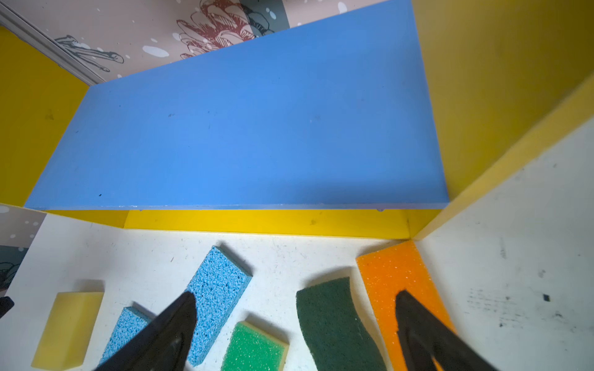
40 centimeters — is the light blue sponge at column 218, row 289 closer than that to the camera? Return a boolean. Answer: True
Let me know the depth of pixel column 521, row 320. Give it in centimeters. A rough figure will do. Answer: 20 centimeters
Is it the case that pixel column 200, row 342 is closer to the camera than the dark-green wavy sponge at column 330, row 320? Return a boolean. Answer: False
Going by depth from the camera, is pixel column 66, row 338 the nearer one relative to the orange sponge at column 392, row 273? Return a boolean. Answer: False
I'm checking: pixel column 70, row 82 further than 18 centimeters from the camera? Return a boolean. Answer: True
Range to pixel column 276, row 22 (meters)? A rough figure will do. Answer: 0.45 meters
